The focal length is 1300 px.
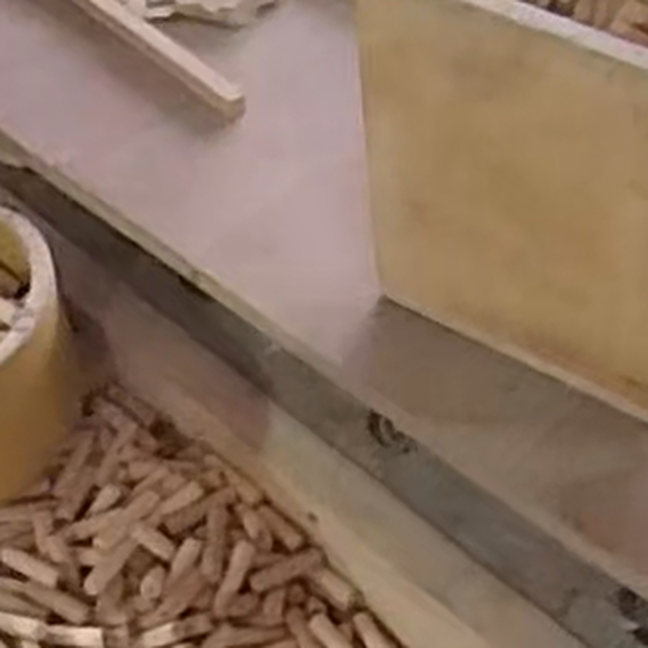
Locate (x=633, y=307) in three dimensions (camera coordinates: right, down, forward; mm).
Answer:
(164, -9, 678)

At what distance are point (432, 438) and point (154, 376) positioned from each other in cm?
23.3

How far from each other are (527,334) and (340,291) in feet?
0.428

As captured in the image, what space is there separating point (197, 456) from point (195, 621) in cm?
11.8

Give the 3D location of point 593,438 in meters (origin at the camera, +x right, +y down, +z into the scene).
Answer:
(0.157, 0.066, 0.746)

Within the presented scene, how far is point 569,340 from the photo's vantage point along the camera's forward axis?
718mm

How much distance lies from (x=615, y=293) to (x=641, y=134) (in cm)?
11.2

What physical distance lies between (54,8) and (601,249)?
534mm

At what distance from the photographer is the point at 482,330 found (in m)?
0.749

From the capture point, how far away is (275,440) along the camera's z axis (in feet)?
2.740

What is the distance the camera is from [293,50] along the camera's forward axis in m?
0.966

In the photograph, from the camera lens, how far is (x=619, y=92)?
584 mm

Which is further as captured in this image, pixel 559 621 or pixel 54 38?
pixel 54 38

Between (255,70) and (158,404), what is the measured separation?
0.847 ft

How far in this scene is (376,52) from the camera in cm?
66.0

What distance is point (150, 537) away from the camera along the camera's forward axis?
0.819 metres

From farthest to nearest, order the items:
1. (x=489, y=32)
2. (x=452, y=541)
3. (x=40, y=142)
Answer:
(x=40, y=142)
(x=452, y=541)
(x=489, y=32)

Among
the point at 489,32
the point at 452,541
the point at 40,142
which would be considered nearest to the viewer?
the point at 489,32

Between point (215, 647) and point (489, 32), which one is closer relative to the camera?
point (489, 32)

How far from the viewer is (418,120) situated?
0.672 metres

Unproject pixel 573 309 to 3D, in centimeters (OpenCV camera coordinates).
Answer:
(13.6, -0.8, 69.9)

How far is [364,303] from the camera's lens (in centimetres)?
79.1

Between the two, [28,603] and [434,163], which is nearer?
[434,163]
